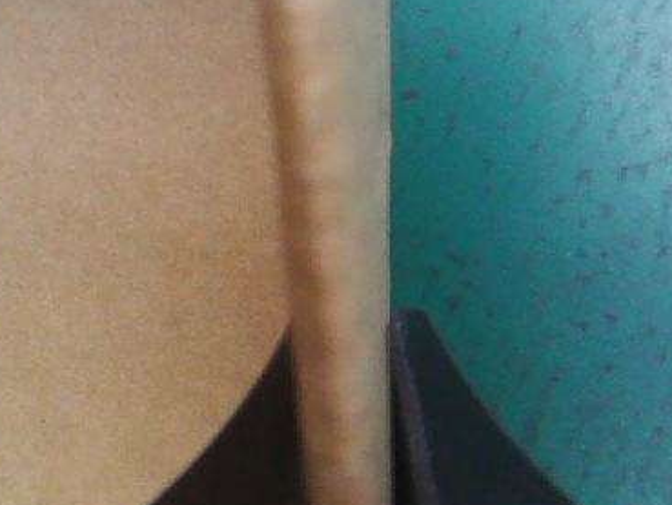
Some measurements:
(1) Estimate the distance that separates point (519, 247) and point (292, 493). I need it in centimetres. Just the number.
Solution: 16.3
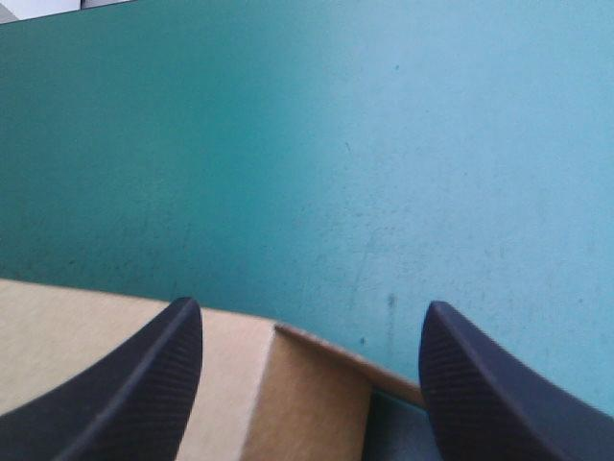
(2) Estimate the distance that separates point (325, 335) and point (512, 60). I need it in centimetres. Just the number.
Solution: 28.6
